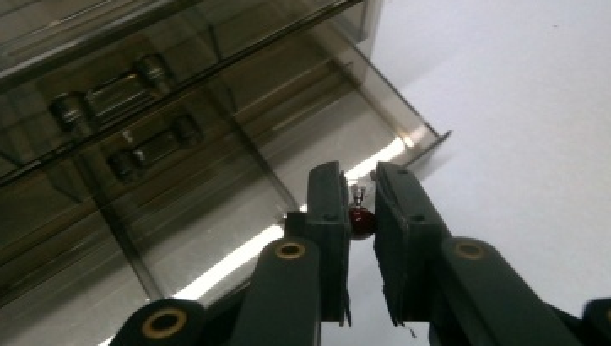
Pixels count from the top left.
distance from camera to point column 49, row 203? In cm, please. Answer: 13.5
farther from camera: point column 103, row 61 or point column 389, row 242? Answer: point column 103, row 61
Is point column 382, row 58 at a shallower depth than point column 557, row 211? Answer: no
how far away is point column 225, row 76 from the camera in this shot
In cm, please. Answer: 14.2
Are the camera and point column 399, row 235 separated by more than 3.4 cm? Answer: yes
